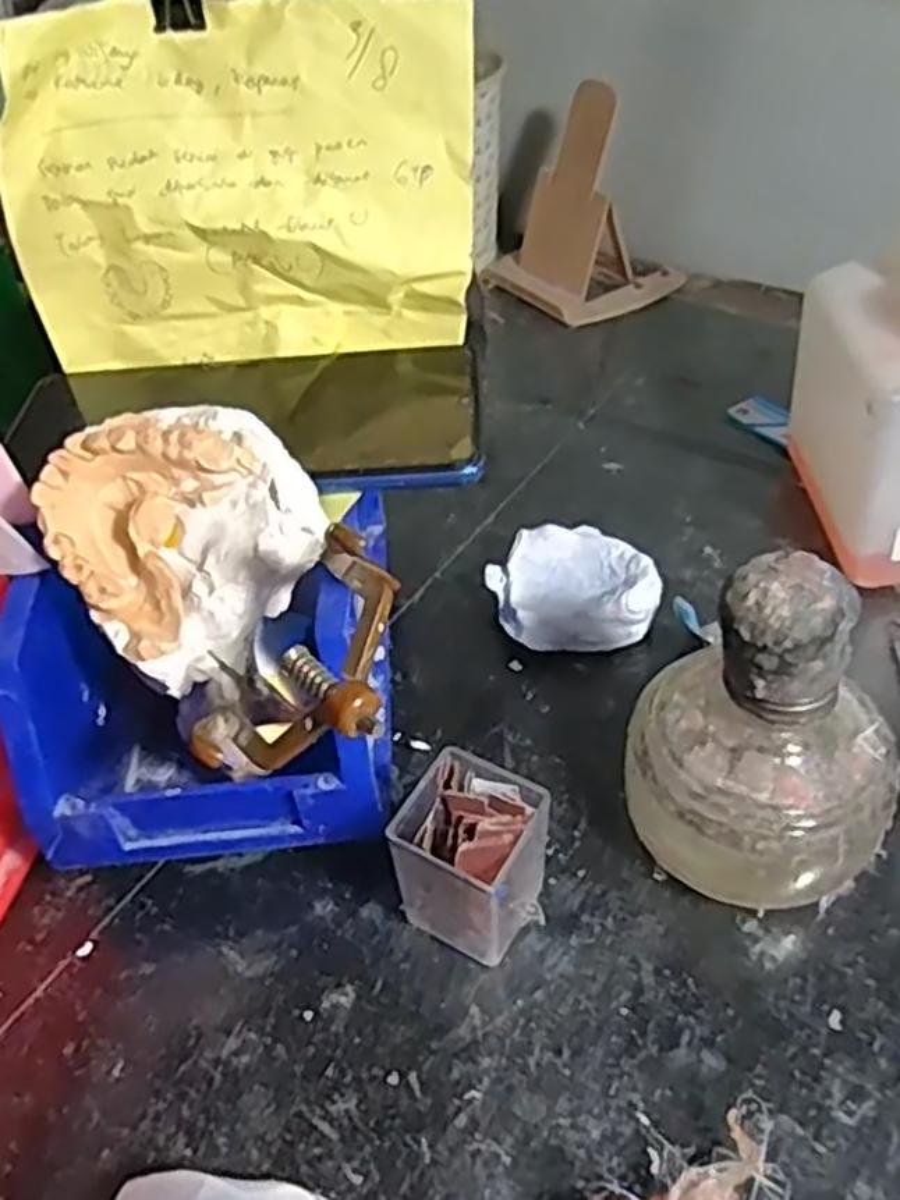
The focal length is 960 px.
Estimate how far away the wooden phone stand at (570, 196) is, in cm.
53.2
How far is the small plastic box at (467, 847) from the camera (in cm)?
27.1
